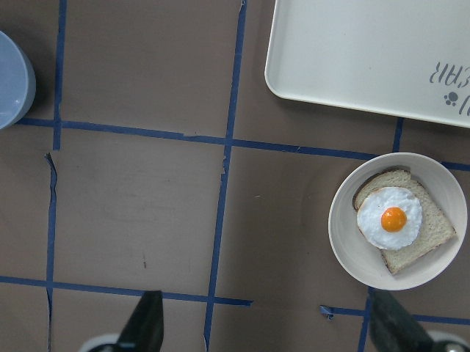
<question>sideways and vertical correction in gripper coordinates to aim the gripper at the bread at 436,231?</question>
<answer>10.7 in right, 2.1 in down.</answer>
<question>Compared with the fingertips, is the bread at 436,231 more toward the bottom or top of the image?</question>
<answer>Top.</answer>
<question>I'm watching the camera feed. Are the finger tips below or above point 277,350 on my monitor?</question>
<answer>Above.</answer>
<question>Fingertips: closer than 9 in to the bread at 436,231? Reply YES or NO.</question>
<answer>NO.</answer>
